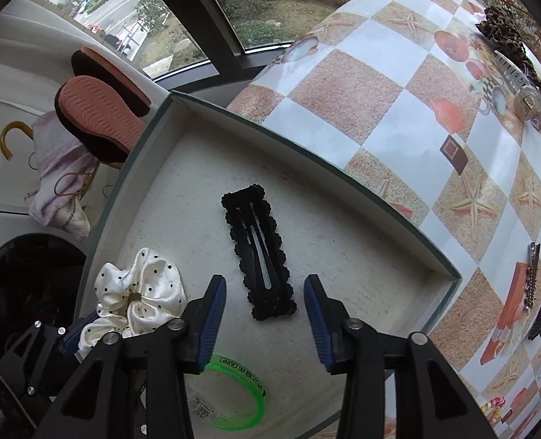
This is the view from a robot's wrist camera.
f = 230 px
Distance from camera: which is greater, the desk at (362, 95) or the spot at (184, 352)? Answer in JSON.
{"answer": "desk at (362, 95)"}
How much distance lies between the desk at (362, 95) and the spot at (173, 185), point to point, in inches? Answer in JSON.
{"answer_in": 6.1}
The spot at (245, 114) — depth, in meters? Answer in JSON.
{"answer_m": 0.156}
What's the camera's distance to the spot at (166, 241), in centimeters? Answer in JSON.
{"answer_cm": 15.8}
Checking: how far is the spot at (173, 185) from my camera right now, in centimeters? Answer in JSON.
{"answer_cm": 16.0}
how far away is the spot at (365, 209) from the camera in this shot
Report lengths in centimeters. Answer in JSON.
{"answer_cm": 11.5}
